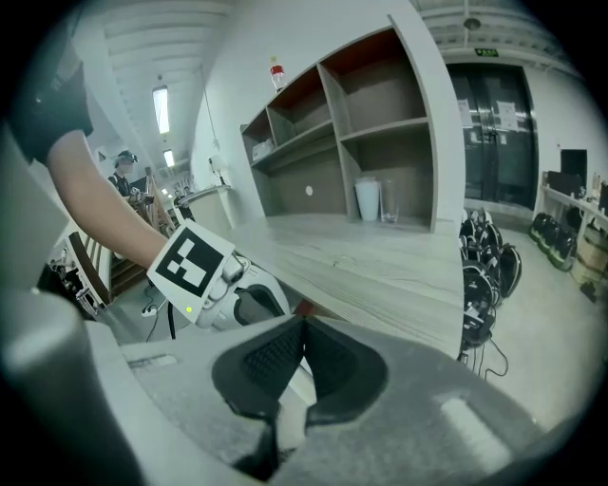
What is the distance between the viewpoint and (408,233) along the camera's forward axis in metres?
0.333

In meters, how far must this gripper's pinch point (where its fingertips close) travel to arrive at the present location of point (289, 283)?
0.168

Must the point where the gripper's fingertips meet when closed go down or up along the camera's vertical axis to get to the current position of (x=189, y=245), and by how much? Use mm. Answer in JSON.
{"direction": "up", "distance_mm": 51}

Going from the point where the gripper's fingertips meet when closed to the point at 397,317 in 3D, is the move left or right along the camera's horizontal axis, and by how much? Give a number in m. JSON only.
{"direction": "right", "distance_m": 0.124}

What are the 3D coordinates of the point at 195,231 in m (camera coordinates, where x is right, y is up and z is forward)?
(-0.113, 0.013, 0.125)

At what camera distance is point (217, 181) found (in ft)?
4.712

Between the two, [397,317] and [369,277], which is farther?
[369,277]

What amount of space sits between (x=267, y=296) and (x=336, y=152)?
1.922 ft

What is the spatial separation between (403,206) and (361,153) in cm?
24.2

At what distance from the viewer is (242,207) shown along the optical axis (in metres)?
1.480

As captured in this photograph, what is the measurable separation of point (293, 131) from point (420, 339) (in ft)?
2.726

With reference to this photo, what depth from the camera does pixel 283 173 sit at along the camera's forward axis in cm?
80.3

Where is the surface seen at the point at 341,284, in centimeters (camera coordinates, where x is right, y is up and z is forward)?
(6.0, -7.0, 23.8)

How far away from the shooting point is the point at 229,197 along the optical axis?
1.699m

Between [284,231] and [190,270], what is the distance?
0.457m

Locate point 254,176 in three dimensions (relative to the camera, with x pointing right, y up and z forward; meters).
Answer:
(-0.325, 0.423, 0.819)

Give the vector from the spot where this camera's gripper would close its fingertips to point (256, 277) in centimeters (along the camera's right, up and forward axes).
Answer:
(-6.5, 0.3, 9.4)

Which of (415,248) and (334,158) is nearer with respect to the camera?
(415,248)

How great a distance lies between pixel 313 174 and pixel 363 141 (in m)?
0.289

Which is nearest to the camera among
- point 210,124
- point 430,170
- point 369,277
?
point 369,277

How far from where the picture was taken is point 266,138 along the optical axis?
730mm

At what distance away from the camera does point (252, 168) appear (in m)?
0.797

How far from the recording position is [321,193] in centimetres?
68.2

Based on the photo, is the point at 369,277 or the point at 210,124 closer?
the point at 369,277

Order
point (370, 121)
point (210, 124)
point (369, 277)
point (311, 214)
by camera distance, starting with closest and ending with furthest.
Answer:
point (369, 277), point (370, 121), point (311, 214), point (210, 124)

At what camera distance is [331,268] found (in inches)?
11.23

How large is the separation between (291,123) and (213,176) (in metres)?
1.285
